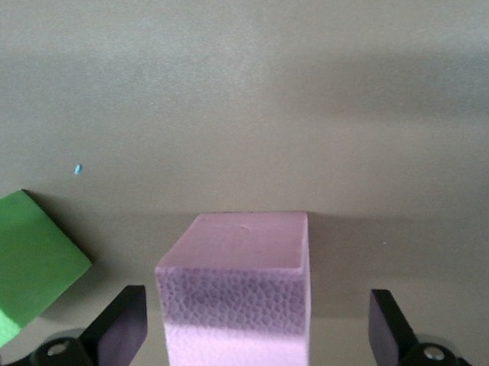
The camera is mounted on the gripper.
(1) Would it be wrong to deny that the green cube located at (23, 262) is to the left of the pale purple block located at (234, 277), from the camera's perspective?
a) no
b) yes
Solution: b
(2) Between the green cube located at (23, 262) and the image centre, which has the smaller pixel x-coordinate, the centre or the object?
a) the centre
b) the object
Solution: b
